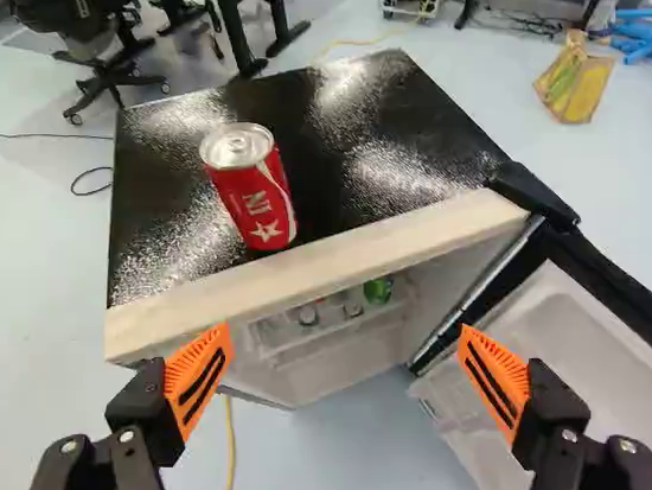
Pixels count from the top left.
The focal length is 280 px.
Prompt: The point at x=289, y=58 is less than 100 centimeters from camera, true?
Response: no

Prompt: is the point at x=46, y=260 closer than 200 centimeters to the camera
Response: yes

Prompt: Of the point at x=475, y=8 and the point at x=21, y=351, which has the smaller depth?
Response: the point at x=21, y=351

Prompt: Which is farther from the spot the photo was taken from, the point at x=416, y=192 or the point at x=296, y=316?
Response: the point at x=296, y=316

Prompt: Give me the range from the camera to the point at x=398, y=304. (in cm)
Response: 65.2 centimeters

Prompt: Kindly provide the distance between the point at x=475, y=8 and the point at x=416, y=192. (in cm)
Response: 333.0 centimeters

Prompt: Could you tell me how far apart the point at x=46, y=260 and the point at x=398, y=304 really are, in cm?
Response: 153.3 centimeters

